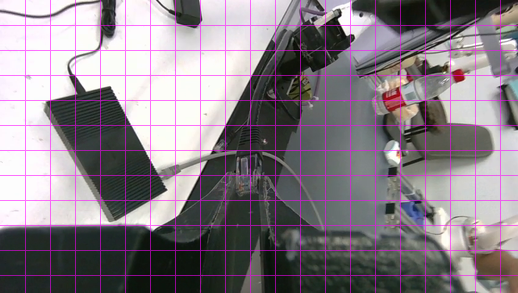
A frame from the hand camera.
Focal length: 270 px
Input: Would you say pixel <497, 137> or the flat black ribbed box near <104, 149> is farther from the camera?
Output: Pixel <497, 137>.
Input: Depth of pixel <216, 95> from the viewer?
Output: Approximately 0.43 m.
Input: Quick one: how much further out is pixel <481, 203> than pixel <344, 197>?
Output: Approximately 1.34 m.
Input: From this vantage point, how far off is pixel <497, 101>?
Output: Approximately 2.18 m.
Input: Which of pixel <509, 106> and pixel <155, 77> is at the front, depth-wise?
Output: Pixel <155, 77>.
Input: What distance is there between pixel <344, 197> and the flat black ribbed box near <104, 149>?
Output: Approximately 0.49 m.
